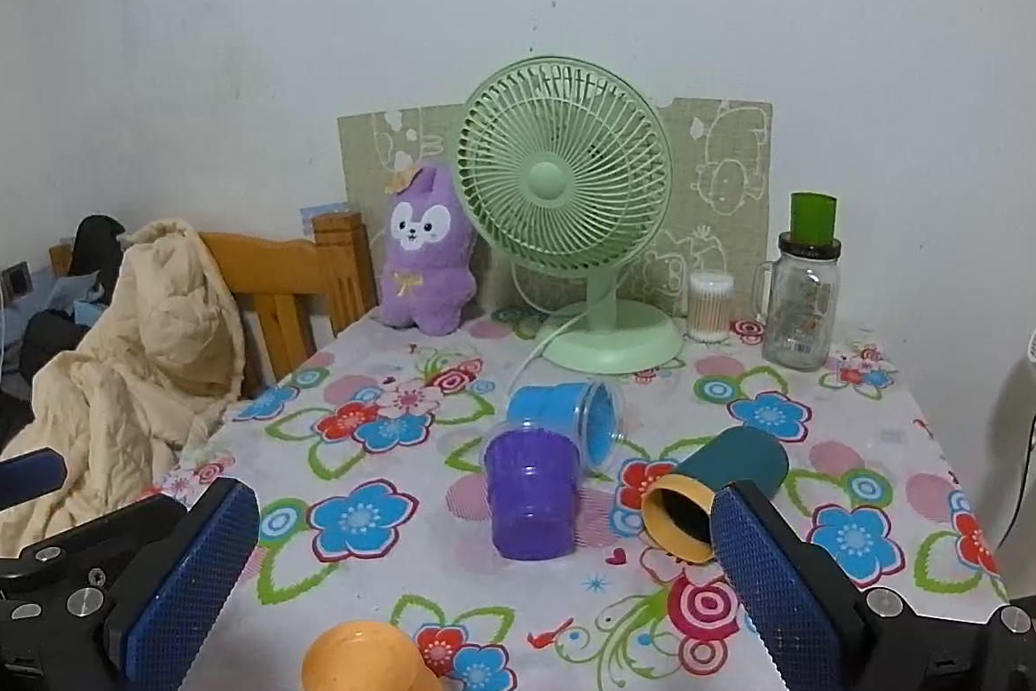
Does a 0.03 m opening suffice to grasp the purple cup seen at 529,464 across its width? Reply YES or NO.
NO
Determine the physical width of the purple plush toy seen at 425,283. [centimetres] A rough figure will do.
From the image, the width of the purple plush toy seen at 425,283 is estimated at 11 cm.
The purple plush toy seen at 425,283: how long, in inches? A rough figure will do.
The true length of the purple plush toy seen at 425,283, not its pixel size, is 9 in.
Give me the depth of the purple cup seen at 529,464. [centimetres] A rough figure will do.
Measured from the camera, the purple cup seen at 529,464 is 35 cm away.
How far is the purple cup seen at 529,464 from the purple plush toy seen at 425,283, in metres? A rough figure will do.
The purple cup seen at 529,464 and the purple plush toy seen at 425,283 are 0.38 m apart.
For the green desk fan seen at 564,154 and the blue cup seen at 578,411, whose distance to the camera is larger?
Between the green desk fan seen at 564,154 and the blue cup seen at 578,411, the object deeper in the scene is the green desk fan.
